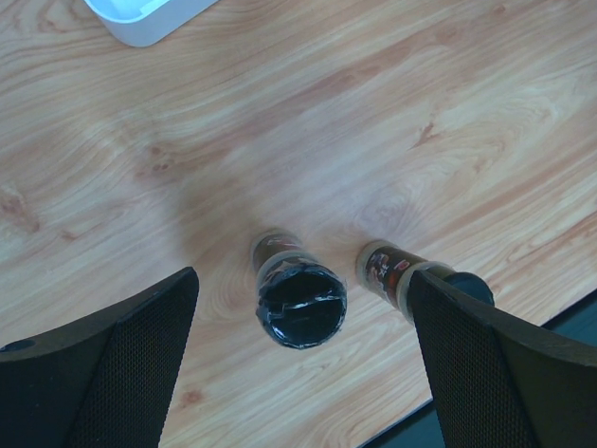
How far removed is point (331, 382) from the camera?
29.1cm

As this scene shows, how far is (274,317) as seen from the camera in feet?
0.54

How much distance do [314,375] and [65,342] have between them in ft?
0.78

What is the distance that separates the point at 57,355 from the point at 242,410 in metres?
0.24

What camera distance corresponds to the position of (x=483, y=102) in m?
0.29

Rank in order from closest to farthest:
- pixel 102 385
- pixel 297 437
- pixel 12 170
pixel 102 385 < pixel 12 170 < pixel 297 437

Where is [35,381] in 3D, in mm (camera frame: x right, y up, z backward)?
(-43, -26, -61)

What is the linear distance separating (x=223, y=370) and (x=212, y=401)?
2.6 centimetres

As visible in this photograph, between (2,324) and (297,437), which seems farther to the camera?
(297,437)

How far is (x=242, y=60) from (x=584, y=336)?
0.38 metres

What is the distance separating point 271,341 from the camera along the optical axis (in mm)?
276

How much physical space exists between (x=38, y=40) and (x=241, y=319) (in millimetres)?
217

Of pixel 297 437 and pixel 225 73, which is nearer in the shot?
pixel 225 73

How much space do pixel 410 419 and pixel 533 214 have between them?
204 millimetres

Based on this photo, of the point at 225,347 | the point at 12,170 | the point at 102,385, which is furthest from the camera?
the point at 225,347

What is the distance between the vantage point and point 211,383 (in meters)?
0.27

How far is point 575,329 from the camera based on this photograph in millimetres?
332

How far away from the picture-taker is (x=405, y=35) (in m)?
0.27

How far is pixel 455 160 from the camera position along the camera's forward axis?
0.29 metres

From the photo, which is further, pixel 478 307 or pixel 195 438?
pixel 195 438

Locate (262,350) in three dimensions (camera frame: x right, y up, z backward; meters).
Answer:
(-0.027, -0.095, -0.276)

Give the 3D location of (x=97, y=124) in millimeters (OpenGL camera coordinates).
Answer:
(-127, 62, -234)

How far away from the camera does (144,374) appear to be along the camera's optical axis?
0.330 feet
